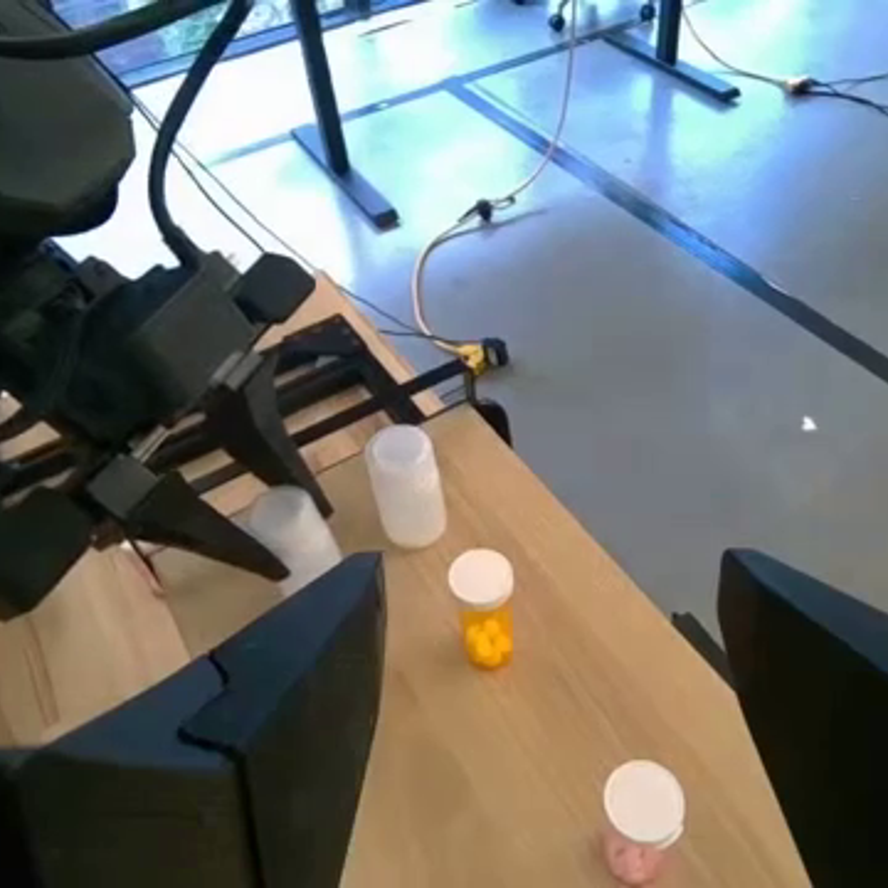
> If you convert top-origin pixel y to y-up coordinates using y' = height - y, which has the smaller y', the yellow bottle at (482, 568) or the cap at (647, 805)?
The cap
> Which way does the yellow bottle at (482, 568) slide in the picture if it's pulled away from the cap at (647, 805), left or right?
Left
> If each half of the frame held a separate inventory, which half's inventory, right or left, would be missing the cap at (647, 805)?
Left
